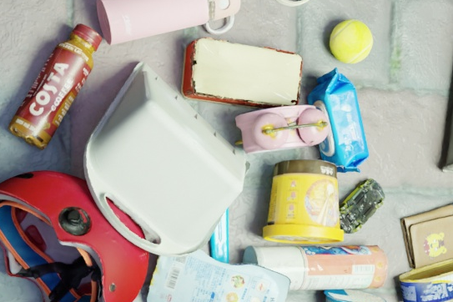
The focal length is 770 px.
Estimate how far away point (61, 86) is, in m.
1.010
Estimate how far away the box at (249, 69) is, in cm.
111.1
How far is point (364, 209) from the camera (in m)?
1.189
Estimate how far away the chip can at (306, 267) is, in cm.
116.4
